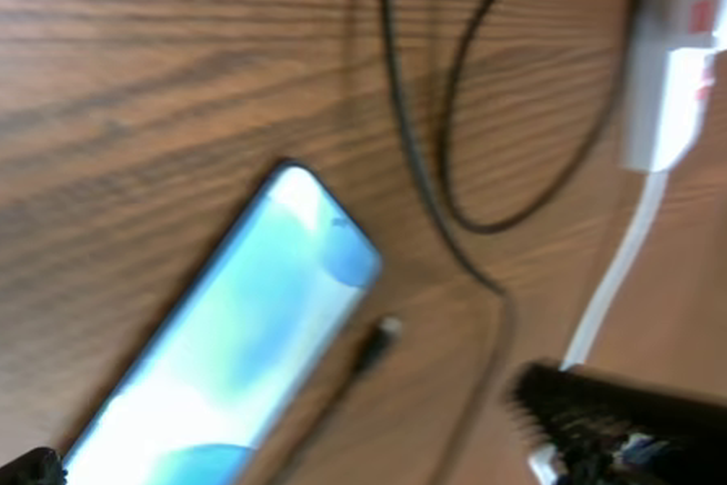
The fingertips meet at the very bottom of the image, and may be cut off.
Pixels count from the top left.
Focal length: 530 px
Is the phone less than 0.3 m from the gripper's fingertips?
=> Yes
